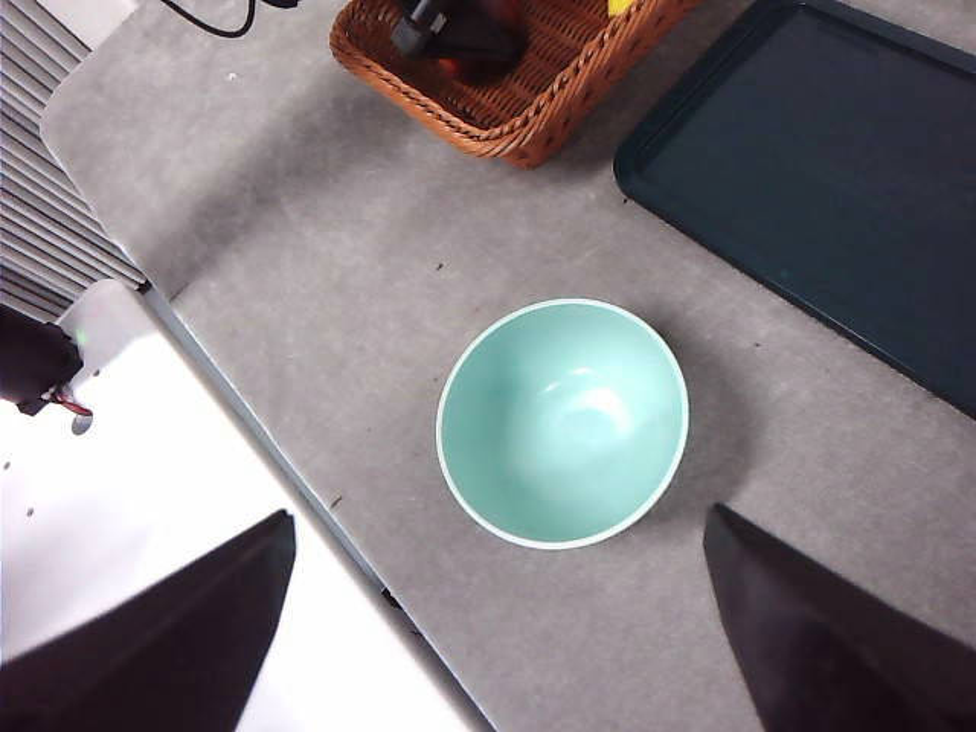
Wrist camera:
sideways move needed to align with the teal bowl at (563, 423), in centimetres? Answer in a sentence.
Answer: Measured sideways from the fingers, the position of the teal bowl at (563, 423) is 3.4 cm right.
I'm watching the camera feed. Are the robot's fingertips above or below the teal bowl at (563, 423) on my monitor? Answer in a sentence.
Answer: In the picture, the robot's fingertips are below the teal bowl at (563, 423).
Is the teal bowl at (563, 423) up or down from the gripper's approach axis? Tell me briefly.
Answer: Move down.
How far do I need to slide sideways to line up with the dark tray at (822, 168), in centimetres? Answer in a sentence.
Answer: In the left-right direction, the dark tray at (822, 168) is displaced from the claw by 17.3 cm right.
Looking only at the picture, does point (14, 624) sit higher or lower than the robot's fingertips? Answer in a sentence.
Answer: In the picture, point (14, 624) appears lower than the robot's fingertips.
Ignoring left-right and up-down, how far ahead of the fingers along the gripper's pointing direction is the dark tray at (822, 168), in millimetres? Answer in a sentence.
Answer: Ignoring sideways offset, the dark tray at (822, 168) is ahead of the fingertips along the approach axis by 280 mm.
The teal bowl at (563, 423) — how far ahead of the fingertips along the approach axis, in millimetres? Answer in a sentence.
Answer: Depth-wise, along the approach, the teal bowl at (563, 423) lies in front of the fingers by 231 mm.
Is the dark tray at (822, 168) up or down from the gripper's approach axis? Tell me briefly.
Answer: You'd move up.
